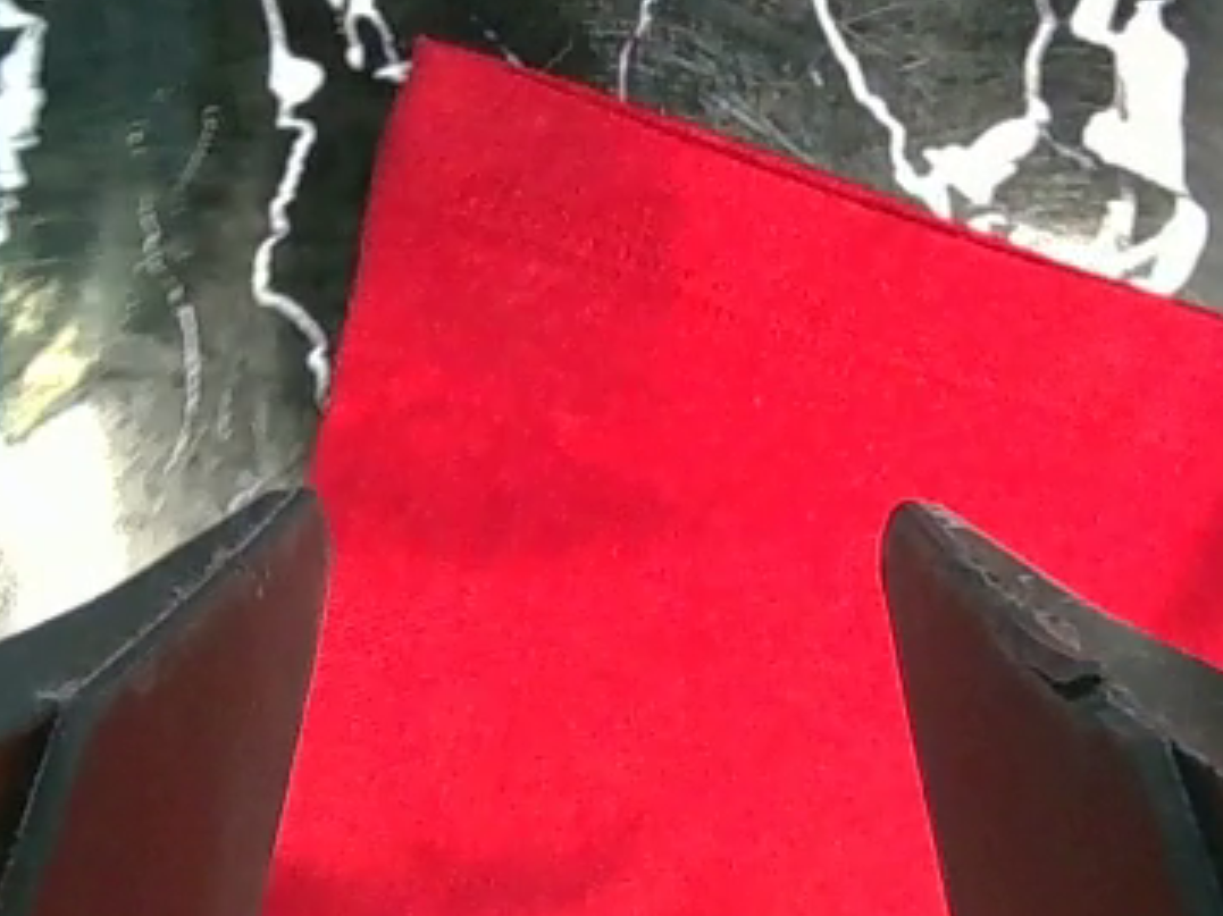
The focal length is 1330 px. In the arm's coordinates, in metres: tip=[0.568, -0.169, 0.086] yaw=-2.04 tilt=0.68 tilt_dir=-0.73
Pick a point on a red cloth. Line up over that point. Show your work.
Red cloth: pixel (604, 907)
Where the gripper would land: (521, 391)
Error right in the picture ≈ 0.013 m
Error up in the picture ≈ -0.095 m
Picture right, in the arm's axes = (cos(yaw), sin(yaw)) = (cos(-2.04), sin(-2.04)) = (-0.452, -0.892)
Picture up, in the arm's axes = (-sin(yaw), cos(yaw)) = (0.892, -0.452)
Move = error right · picture right + error up · picture up = 0.013 · (-0.452, -0.892) + (-0.095) · (0.892, -0.452) = (-0.091, 0.031) m
New position = tip + move = (0.568, -0.169) + (-0.091, 0.031) = (0.477, -0.138) m
Length of the move = √((-0.091)² + 0.031²) = 0.096 m
Lined up before moving (within 0.02 m)? 0.096 ≥ 0.02, so no
